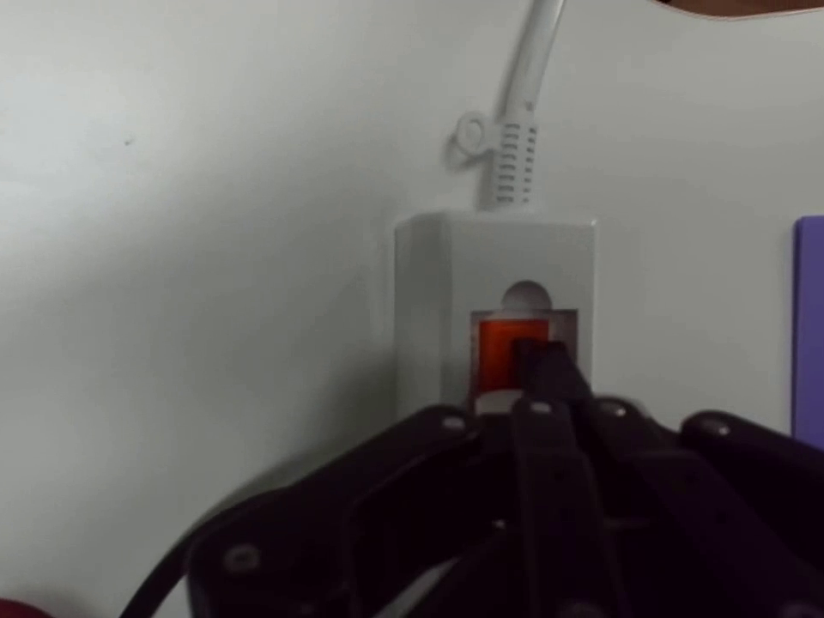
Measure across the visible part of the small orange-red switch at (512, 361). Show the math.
True size ≈ 1.9 cm
Endpoints: (512, 319), (512, 388)
Apparent size = 388 - 319 = 69 px
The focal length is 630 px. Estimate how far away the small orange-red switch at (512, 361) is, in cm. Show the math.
Depth = focal length · true size / apparent size = 630 · 1.9 / 69 = 17.3 cm
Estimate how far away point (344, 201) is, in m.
0.190
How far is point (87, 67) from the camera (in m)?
0.163
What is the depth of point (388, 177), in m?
0.195
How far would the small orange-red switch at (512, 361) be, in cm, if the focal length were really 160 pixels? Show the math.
Depth = focal length · true size / apparent size = 160 · 1.9 / 69 = 4.4 cm
